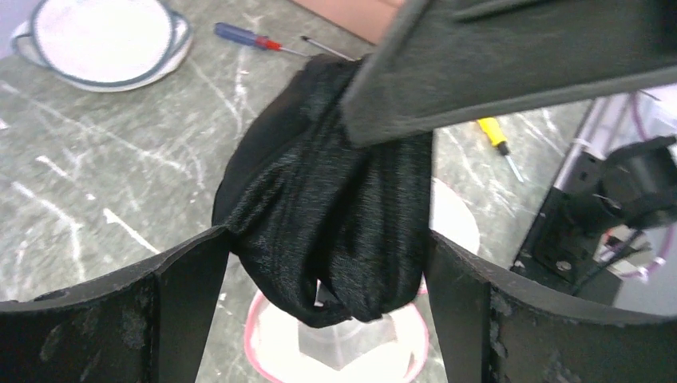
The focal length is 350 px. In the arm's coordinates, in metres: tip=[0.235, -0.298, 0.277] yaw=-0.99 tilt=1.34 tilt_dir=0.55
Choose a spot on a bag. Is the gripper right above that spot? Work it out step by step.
Bag: pixel (322, 203)
Going straight down, the gripper lands at: (323, 234)
Offset right in the image ≈ -0.004 m
Offset up in the image ≈ -0.008 m, after correcting for the viewing angle (in raw pixels, the point is above the landing spot)
Image right, in the arm's axes = (cos(yaw), sin(yaw)) = (cos(-0.99), sin(-0.99)) = (0.549, -0.836)
Image up, in the arm's axes = (-sin(yaw), cos(yaw)) = (0.836, 0.549)
Move = offset right * image right + offset up * image up = -0.004 * (0.549, -0.836) + (-0.008) * (0.836, 0.549) = (-0.009, -0.001) m
New position = tip + move = (0.235, -0.298) + (-0.009, -0.001) = (0.226, -0.299) m
Distance to move = sqrt((-0.009)^2 + (-0.001)^2) = 0.009 m
Lined up (within 0.02 m)? 0.009 < 0.02, so yes
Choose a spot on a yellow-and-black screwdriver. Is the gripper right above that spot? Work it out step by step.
Yellow-and-black screwdriver: pixel (499, 140)
Going straight down, the gripper lands at: (323, 234)
Offset right in the image ≈ 0.262 m
Offset up in the image ≈ 0.235 m
Image right, in the arm's axes = (cos(yaw), sin(yaw)) = (cos(-0.99), sin(-0.99)) = (0.549, -0.836)
Image up, in the arm's axes = (-sin(yaw), cos(yaw)) = (0.836, 0.549)
Move = offset right * image right + offset up * image up = 0.262 * (0.549, -0.836) + 0.235 * (0.836, 0.549) = (0.340, -0.090) m
New position = tip + move = (0.235, -0.298) + (0.340, -0.090) = (0.575, -0.388) m
Distance to move = sqrt(0.340^2 + (-0.090)^2) = 0.352 m
Lined up (within 0.02 m)? 0.352 >= 0.02, so no
